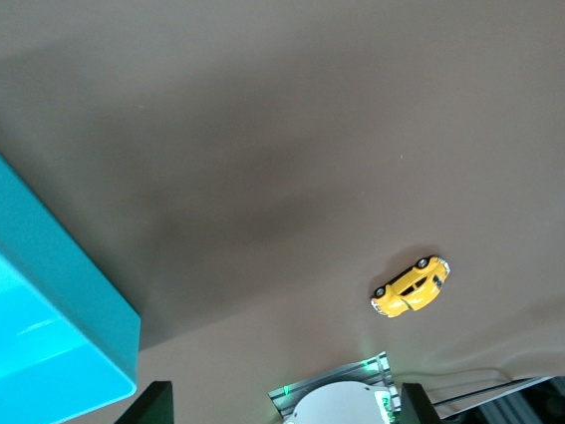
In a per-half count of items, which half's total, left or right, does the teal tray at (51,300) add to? left
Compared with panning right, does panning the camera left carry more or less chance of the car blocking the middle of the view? less
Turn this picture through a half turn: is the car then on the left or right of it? left
